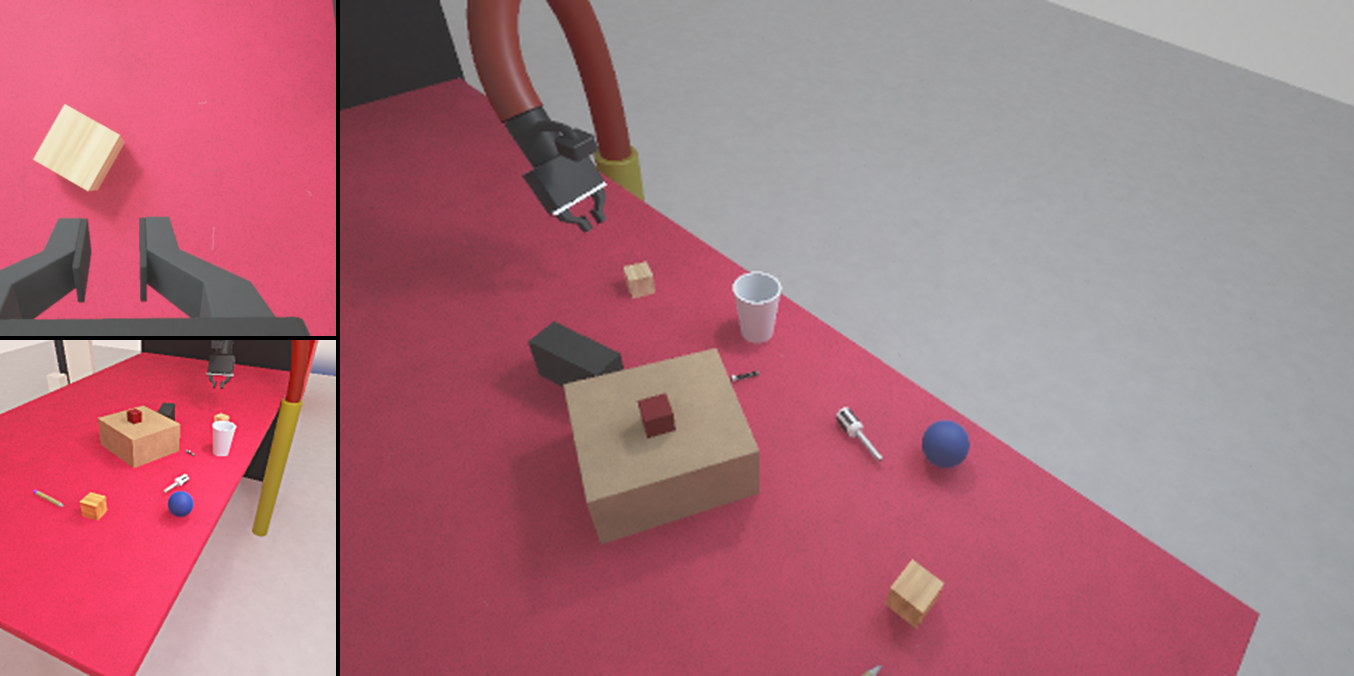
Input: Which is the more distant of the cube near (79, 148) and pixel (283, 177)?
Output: Pixel (283, 177)
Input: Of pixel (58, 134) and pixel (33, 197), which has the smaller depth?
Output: Pixel (58, 134)
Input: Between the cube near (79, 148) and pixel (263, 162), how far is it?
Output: 12.8 centimeters
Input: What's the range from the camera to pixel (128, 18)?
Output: 27.4 centimeters
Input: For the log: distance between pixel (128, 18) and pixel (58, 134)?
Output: 10.6 centimeters
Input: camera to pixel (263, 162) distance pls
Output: 27.3 centimeters
